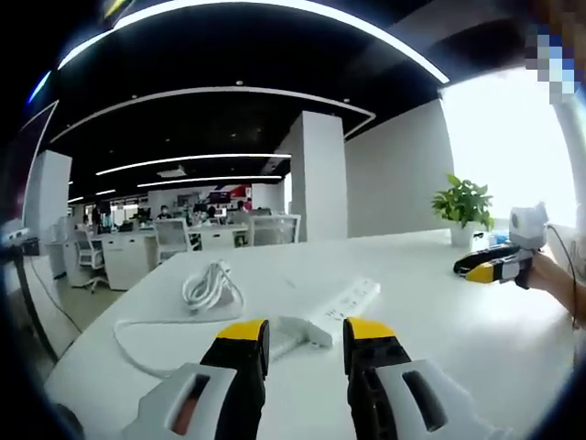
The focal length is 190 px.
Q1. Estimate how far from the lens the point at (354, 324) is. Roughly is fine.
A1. 0.1 m

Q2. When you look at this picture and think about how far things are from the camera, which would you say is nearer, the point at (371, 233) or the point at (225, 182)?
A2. the point at (371, 233)

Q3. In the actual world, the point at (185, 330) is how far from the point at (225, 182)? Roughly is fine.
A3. 5.3 m

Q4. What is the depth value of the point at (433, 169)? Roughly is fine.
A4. 2.1 m

